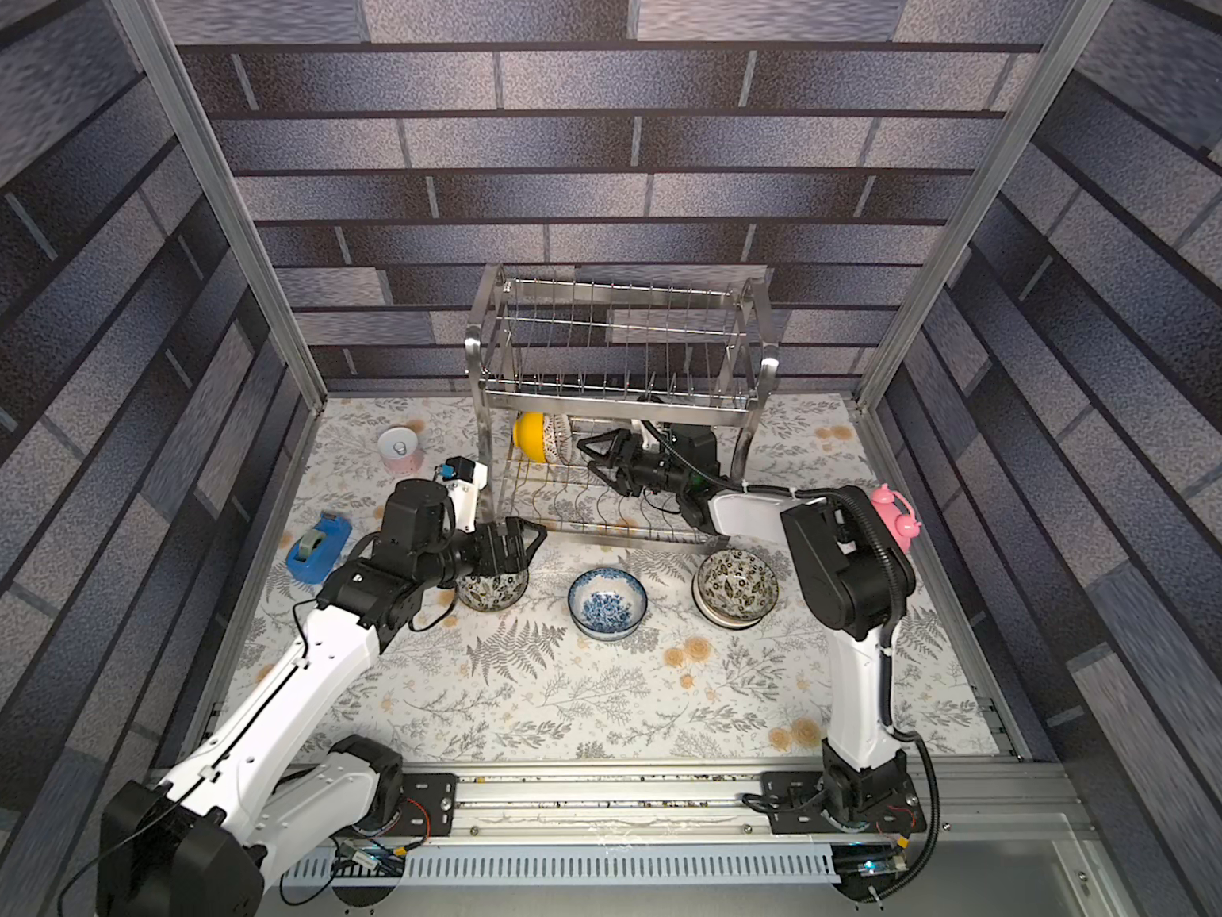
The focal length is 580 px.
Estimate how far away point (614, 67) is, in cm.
80.9
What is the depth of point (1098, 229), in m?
0.729
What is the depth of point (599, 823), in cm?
74.3
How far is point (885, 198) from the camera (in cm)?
95.2
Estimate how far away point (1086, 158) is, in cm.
74.7
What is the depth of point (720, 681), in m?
0.862
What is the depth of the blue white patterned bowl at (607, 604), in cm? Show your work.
Endpoints: (568, 604), (646, 604)
Actual size ≈ 12.0 cm
Apparent size = 646 - 568 = 78 px
Distance from the camera = focal length · actual size / apparent size = 580 · 12.0 / 78 = 89.2 cm
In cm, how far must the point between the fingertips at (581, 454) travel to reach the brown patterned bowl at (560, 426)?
16.5
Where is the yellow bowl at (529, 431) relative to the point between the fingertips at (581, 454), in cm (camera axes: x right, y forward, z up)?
-9.1, 6.7, 4.2
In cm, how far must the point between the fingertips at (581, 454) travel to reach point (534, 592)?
24.0
